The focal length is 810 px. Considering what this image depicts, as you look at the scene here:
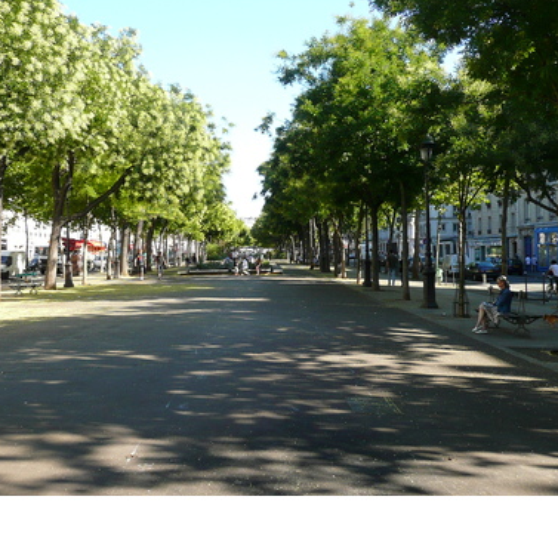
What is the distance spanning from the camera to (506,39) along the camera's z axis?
11820 millimetres

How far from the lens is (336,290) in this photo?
112 feet

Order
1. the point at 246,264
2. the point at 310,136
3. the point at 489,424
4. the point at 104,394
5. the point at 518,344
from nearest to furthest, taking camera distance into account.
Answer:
the point at 489,424, the point at 104,394, the point at 518,344, the point at 310,136, the point at 246,264

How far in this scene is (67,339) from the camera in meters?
15.4

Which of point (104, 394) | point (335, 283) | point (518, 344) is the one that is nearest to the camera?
point (104, 394)

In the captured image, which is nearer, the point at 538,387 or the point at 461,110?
the point at 538,387

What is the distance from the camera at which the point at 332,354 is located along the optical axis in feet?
42.6

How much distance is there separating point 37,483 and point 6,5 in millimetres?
18011

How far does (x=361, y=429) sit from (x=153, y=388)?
124 inches

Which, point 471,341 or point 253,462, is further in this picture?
point 471,341

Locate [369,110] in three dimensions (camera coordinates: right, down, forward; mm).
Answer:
(3200, -5979, 28342)

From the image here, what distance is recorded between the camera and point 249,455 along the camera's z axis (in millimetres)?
6448

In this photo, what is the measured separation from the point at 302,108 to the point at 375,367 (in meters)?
24.0

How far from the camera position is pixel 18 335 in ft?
54.4

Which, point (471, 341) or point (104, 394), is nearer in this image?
point (104, 394)

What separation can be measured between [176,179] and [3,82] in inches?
617

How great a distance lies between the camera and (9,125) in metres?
20.4

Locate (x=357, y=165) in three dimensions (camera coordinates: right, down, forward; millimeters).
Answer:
(2859, -4155, 29227)

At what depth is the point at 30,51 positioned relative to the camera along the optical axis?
21.1 meters

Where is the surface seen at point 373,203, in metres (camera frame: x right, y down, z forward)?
(4.04, -3.22, 34.25)

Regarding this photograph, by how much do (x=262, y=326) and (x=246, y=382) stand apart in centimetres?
773

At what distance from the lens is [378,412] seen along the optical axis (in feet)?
27.0

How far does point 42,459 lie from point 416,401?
4.19 metres
